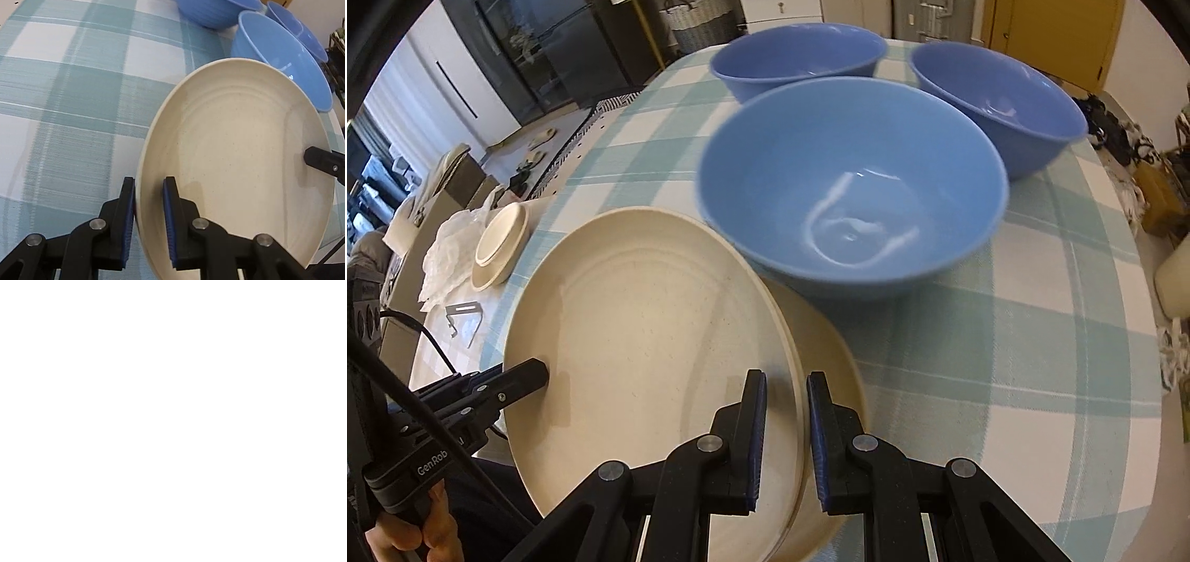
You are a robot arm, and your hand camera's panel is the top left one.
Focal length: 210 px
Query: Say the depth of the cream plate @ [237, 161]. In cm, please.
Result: It's about 18.3 cm away.
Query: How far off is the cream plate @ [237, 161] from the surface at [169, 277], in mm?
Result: About 114 mm.
